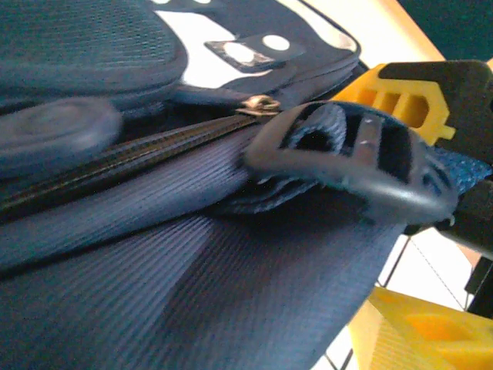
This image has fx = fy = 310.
Tell me whether the dark strap buckle @ (x=373, y=176) sits left of the fingers. (yes/no)
No.
What's the depth to the dark strap buckle @ (x=373, y=176)?
0.056 metres.
